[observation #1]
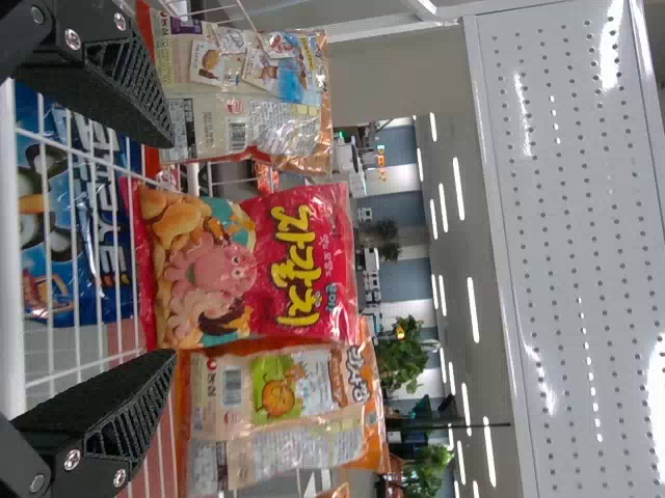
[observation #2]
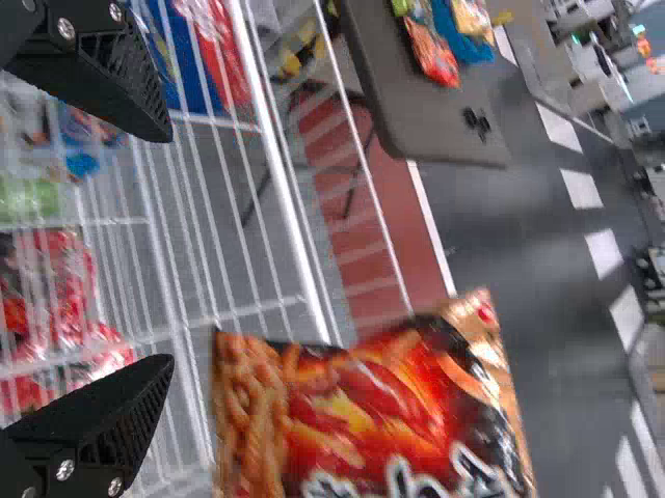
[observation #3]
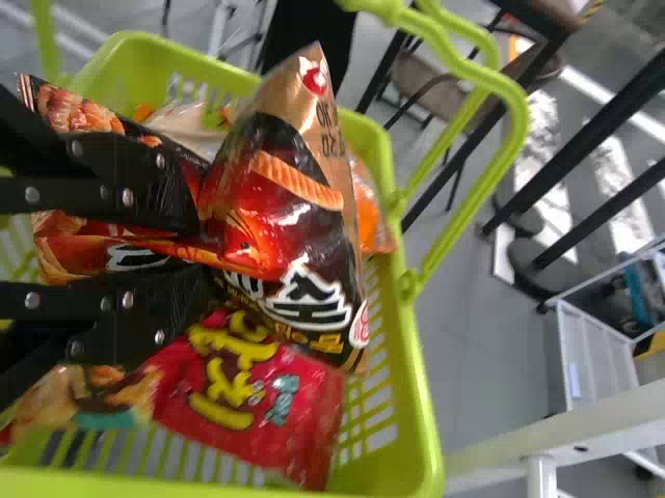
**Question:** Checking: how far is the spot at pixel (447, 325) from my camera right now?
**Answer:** Roughly 151.1 centimetres

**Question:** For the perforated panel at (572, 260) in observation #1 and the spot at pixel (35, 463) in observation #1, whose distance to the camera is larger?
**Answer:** The perforated panel at (572, 260) in observation #1

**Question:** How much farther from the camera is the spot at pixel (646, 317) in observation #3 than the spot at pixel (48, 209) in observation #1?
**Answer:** 142.5 centimetres

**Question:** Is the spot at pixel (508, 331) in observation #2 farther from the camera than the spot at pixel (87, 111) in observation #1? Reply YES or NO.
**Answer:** YES

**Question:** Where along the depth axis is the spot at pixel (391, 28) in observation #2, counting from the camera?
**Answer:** Roughly 106.6 centimetres

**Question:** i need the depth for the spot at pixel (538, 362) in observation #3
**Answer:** Roughly 158.4 centimetres

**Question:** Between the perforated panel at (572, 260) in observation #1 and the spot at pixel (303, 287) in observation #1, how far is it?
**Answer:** Roughly 27.8 centimetres

